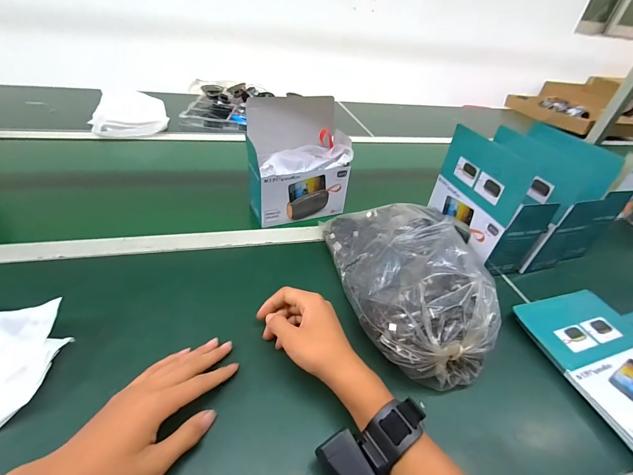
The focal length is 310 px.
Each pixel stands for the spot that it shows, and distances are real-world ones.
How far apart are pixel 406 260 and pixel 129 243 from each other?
1.430 feet

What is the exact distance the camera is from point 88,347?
360 millimetres

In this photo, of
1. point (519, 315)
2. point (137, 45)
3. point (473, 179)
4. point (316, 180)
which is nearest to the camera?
point (519, 315)

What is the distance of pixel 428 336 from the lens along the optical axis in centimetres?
32.9

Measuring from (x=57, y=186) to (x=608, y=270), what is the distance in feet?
3.964

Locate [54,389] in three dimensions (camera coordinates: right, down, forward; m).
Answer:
(-0.275, 0.159, 0.328)

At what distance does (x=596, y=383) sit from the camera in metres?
0.377

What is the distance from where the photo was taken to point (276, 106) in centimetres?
55.1

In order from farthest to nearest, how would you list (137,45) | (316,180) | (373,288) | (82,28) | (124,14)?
1. (137,45)
2. (124,14)
3. (82,28)
4. (316,180)
5. (373,288)

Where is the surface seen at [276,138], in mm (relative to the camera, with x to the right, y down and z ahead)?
(-72, -181, 573)

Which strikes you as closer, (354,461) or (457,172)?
(354,461)

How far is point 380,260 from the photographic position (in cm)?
41.3

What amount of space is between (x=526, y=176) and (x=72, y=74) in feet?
5.930

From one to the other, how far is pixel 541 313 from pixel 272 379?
39.3 centimetres

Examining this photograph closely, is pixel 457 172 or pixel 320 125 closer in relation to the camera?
pixel 457 172

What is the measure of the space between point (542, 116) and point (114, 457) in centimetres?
192.2

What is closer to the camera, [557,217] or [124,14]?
[557,217]

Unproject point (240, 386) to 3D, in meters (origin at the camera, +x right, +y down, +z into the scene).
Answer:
(-0.085, 0.166, 0.350)

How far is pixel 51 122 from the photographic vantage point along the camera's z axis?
3.138 feet

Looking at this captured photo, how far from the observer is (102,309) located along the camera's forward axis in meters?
0.388

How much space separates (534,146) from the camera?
494 mm

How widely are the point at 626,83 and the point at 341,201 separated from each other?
1.263 m

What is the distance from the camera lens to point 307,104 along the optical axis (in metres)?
0.573
